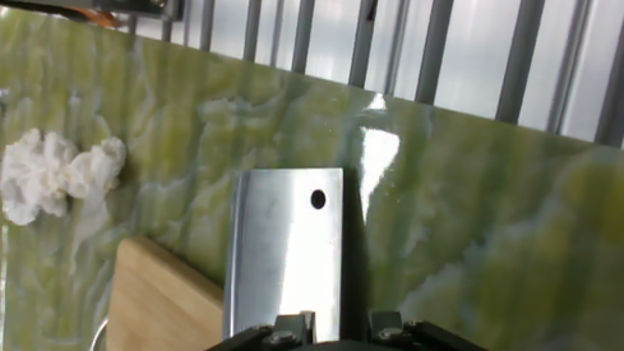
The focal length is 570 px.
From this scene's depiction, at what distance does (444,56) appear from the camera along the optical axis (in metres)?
0.249

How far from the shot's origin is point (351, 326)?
0.293 metres

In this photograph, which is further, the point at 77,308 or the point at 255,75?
the point at 77,308

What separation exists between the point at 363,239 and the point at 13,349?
1.478ft

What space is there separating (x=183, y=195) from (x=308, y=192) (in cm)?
11.8

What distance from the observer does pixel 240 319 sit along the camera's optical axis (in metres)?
0.324

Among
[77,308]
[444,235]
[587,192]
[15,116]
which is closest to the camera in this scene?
[587,192]

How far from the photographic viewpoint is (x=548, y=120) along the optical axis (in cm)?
22.1

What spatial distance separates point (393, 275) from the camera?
0.275 m

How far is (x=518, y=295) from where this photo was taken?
0.765 feet

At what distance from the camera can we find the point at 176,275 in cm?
36.5

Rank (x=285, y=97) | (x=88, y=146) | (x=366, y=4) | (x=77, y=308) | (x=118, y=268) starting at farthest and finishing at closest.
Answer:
(x=77, y=308) > (x=88, y=146) > (x=118, y=268) > (x=285, y=97) > (x=366, y=4)

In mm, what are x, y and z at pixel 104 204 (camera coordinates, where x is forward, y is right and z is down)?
(440, -154, 22)

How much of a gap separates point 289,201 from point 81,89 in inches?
9.39

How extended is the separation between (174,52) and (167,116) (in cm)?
4.2

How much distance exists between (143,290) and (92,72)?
171 mm

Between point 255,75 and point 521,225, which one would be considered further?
point 255,75

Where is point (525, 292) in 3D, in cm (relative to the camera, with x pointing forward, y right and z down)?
(23.1, 8.7, 4.8)

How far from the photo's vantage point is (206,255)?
0.371 m

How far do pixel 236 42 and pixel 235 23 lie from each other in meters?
0.011

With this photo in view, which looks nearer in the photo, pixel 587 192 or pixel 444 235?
pixel 587 192

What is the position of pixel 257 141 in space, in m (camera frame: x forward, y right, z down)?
(0.331, -0.031, -0.020)

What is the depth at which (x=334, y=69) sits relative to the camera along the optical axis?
0.953 ft
